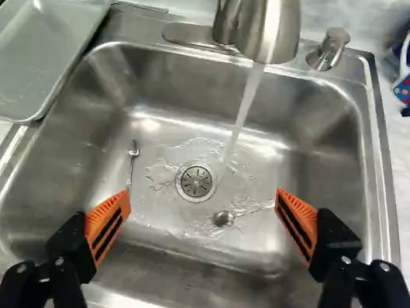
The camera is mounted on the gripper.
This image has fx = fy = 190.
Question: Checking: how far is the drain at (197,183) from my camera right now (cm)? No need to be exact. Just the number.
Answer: 50

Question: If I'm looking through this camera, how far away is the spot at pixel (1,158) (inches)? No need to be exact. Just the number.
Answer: 11

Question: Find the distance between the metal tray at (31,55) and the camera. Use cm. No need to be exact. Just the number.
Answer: 35

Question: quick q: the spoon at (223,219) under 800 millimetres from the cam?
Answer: yes

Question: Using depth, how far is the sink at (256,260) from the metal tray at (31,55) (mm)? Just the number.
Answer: 645

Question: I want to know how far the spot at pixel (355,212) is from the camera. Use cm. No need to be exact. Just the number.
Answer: 30

